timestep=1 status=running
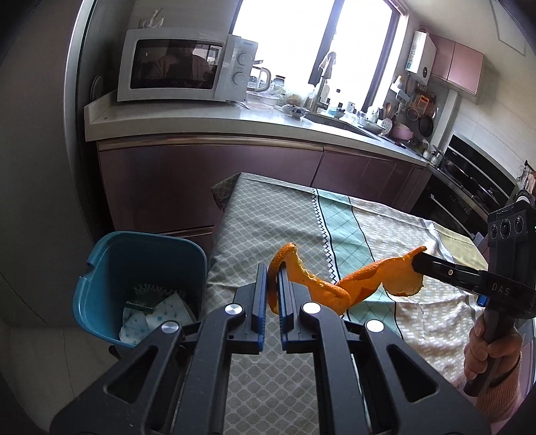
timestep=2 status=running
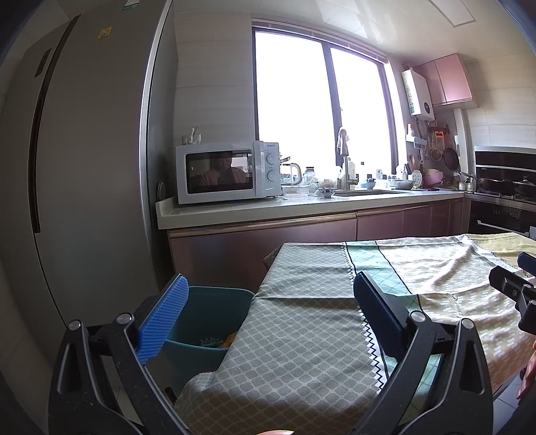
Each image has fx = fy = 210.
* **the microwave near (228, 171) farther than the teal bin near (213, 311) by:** 399 millimeters
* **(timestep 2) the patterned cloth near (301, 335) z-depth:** 211 millimeters
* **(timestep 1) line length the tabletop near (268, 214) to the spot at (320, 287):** 211 millimeters
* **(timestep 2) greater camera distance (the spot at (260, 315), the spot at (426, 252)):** The spot at (426, 252)
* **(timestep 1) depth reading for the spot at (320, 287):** 137 millimeters
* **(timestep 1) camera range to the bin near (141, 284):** 349 millimeters
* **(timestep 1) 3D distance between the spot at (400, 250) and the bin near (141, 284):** 541 millimeters
